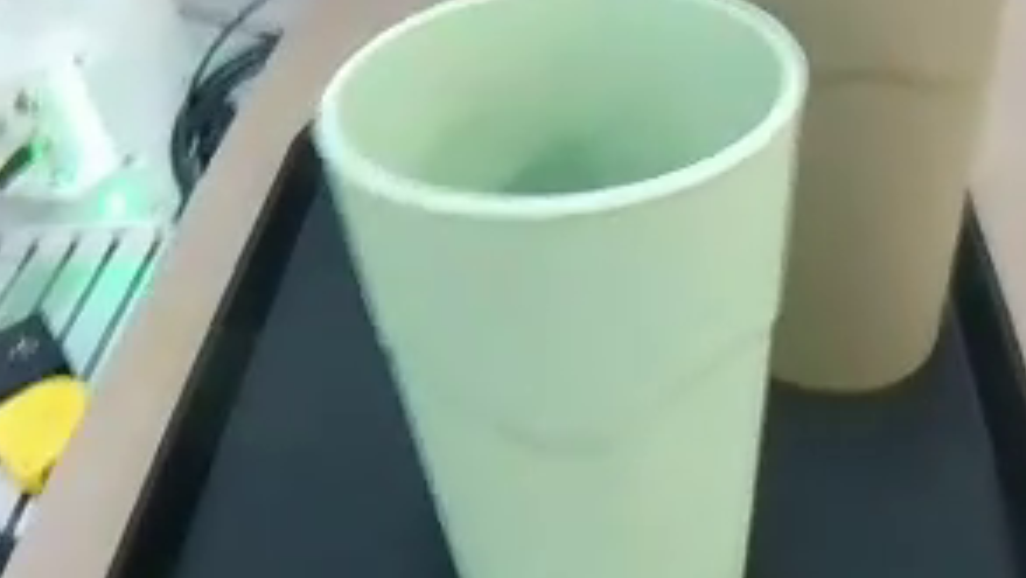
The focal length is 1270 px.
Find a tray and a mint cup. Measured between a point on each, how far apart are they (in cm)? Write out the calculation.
Tray: pixel (915, 537), depth: about 33.6 cm
Mint cup: pixel (558, 159), depth: about 27.8 cm
Difference in the image plane: about 13.4 cm
Depth difference = 33.6 - 27.8 = 5.8 cm
Total distance = sqrt(difference in the image plane^2 + depth difference^2) = sqrt(13.4^2 + 5.8^2) = 14.6 cm
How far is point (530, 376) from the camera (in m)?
0.220
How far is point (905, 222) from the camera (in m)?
0.343
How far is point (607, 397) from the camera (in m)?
0.221
